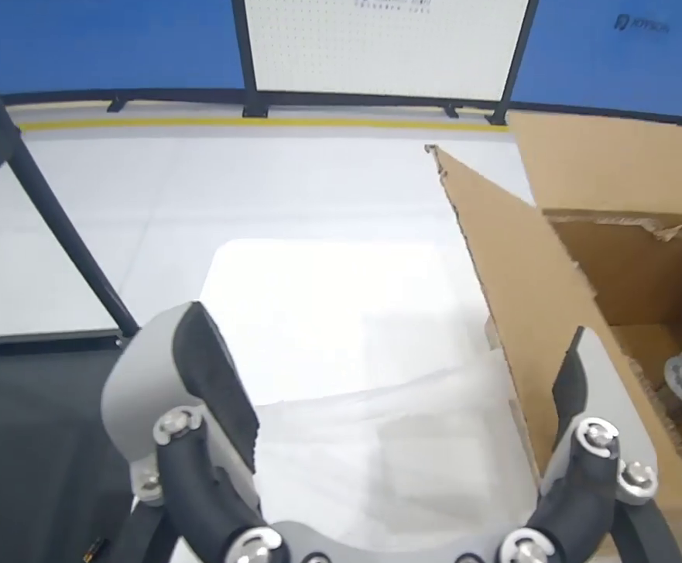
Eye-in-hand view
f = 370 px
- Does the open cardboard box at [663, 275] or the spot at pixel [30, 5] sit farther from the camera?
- the spot at pixel [30, 5]
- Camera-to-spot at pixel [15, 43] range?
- 184 cm
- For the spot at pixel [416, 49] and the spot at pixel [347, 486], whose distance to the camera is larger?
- the spot at pixel [416, 49]
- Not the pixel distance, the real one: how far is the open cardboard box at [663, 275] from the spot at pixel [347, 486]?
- 39 cm
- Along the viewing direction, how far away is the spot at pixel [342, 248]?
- 50 cm
